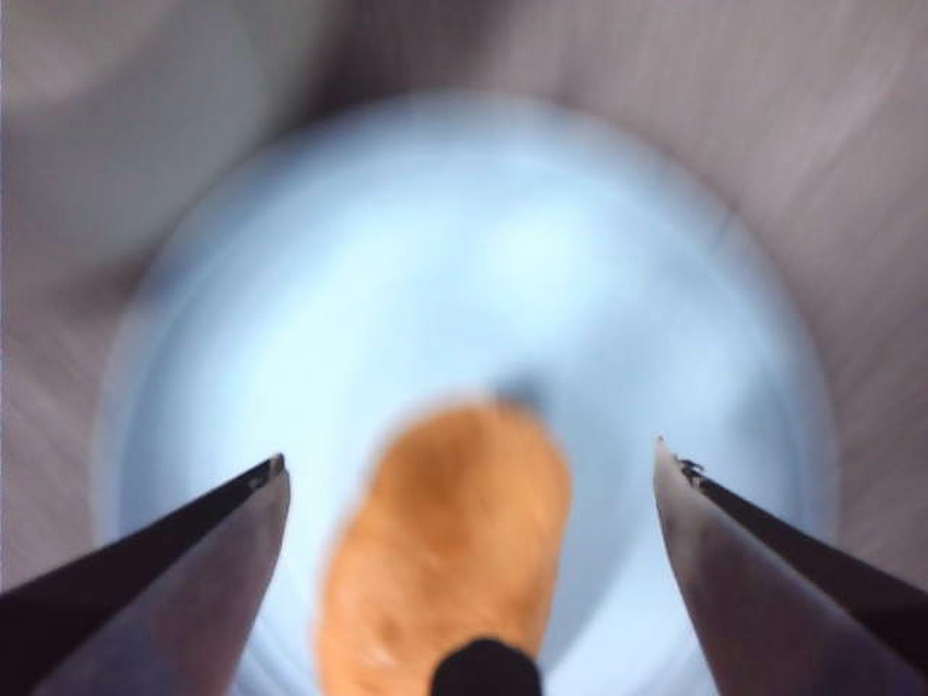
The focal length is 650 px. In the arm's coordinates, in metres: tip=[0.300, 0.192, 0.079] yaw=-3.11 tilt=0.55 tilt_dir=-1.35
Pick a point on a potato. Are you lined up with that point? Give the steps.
Potato: at (450, 551)
Spot straight below the gripper: (483, 470)
Gap right in the picture ≈ -0.008 m
Gap up in the picture ≈ -0.019 m
Picture right, in the arm's axes = (cos(yaw), sin(yaw)) = (cos(-3.11), sin(-3.11)) = (-1.000, -0.032)
Picture up, in the arm's axes = (-sin(yaw), cos(yaw)) = (0.032, -1.000)
Move = gap right × picture right + gap up × picture up = -0.008 × (-1.000, -0.032) + (-0.019) × (0.032, -1.000) = (0.007, 0.019) m
Target = tip + move = (0.300, 0.192) + (0.007, 0.019) = (0.307, 0.211) m
Length of the move = √(0.007² + 0.019²) = 0.02025 m
Lined up (within 0.02 m)? 0.02025 ≥ 0.02, so no
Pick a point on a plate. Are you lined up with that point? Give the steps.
Plate: at (477, 276)
Spot straight below the gripper: (483, 470)
Gap right in the picture ≈ -0.007 m
Gap up in the picture ≈ 0.060 m
Picture right, in the arm's axes = (cos(yaw), sin(yaw)) = (cos(-3.11), sin(-3.11)) = (-1.000, -0.032)
Picture up, in the arm's axes = (-sin(yaw), cos(yaw)) = (0.032, -1.000)
Move = gap right × picture right + gap up × picture up = -0.007 × (-1.000, -0.032) + 0.060 × (0.032, -1.000) = (0.009, -0.060) m
Target = tip + move = (0.300, 0.192) + (0.009, -0.060) = (0.309, 0.132) m
Length of the move = √(0.009² + (-0.060)²) = 0.061 m
Lined up (within 0.02 m)? 0.061 ≥ 0.02, so no
